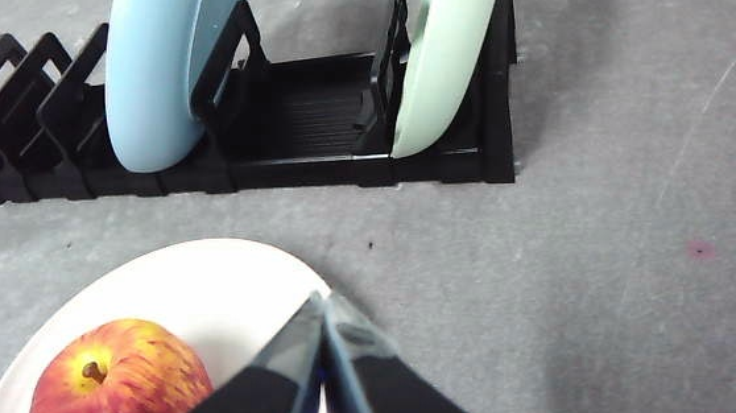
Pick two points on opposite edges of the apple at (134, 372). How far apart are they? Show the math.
Real size ≈ 7.0 cm
Edge pixels: (42, 374), (206, 371)
Size in pixels = √((206 − 42)² + (374 − 371)²) = 164 px
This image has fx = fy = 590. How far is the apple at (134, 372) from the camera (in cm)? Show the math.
Distance = focal length × real size / size in pixels = 590 × 7.0 / 164 = 25.2 cm
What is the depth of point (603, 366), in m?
0.255
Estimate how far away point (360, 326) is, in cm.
11.3
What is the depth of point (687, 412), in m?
0.234
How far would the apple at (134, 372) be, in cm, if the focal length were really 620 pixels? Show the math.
Distance = focal length × real size / size in pixels = 620 × 7.0 / 164 = 26.5 cm
